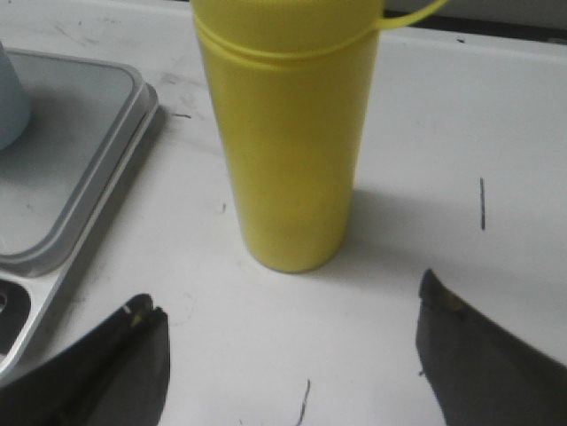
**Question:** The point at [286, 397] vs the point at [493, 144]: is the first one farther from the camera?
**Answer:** no

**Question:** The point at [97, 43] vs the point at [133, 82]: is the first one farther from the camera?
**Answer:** yes

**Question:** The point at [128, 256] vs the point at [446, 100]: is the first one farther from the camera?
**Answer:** no

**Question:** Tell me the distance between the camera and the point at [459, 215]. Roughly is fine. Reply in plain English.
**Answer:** It's 26cm away.

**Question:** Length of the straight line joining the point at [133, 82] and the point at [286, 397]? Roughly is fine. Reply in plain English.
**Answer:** It comes to 21cm.

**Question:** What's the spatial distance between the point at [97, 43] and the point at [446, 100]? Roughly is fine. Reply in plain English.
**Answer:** It comes to 28cm.

